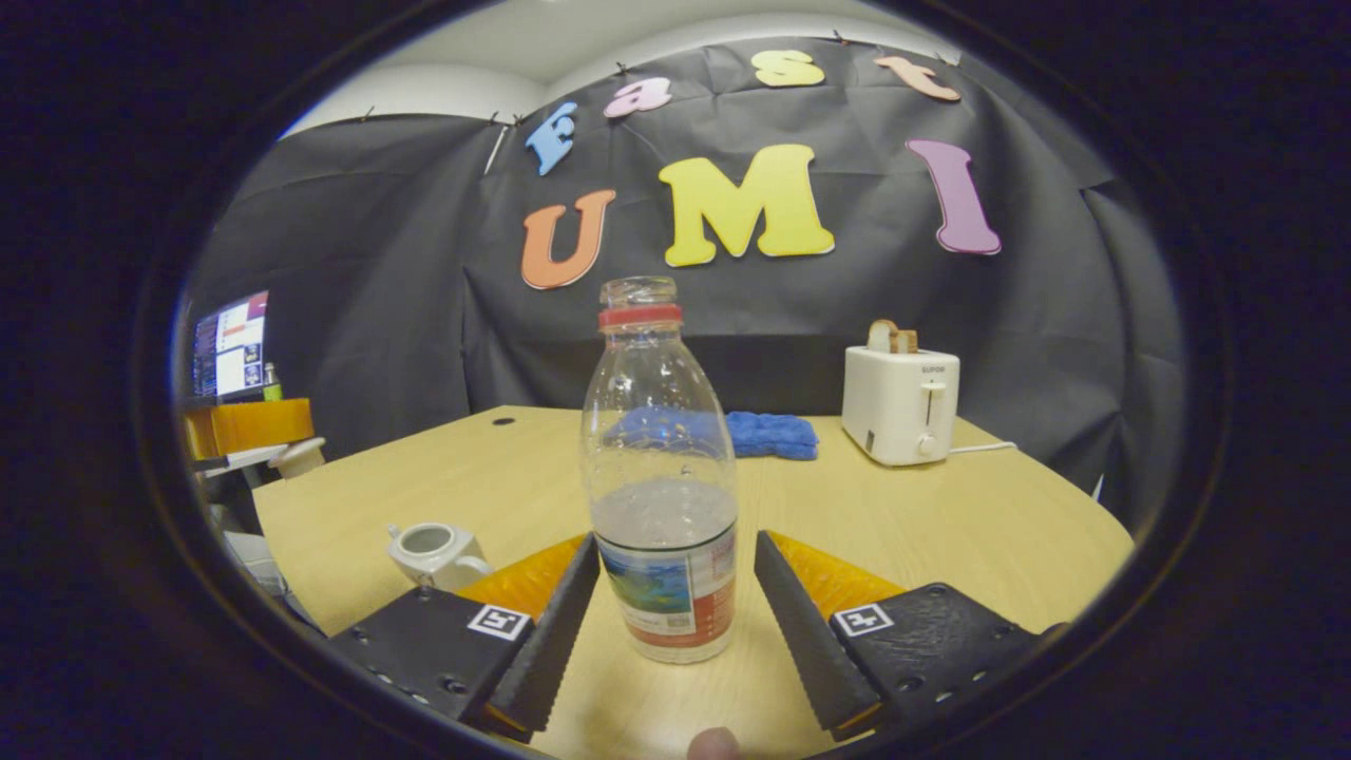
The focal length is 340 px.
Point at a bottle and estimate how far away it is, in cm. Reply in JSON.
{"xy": [659, 466], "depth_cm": 11.5}
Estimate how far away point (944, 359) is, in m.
0.34
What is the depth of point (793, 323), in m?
0.64
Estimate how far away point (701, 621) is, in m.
0.12
